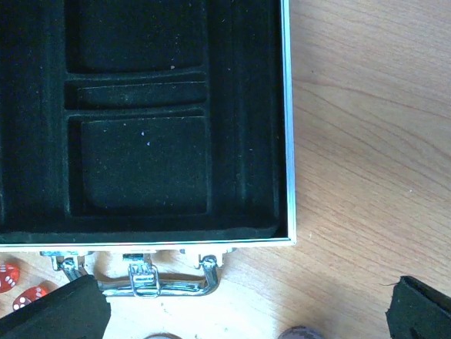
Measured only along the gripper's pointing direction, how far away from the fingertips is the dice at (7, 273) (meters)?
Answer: ~0.097m.
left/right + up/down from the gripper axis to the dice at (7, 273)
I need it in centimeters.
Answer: 17.8cm to the left, 8.4cm down.
